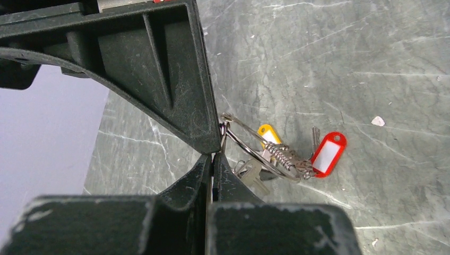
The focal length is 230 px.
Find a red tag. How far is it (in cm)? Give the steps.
Position in the image: (333, 144)
Endpoints: (315, 175), (340, 133)
Span in the image = √((340 − 315)² + (175 − 133)²) = 49 px
True span ≈ 4.8 cm
Distance = focal length × true span / span in the image = 230 × 4.8 / 49 = 22.5 cm
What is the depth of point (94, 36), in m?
0.118
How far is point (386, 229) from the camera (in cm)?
17.9
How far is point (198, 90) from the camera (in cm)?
12.5
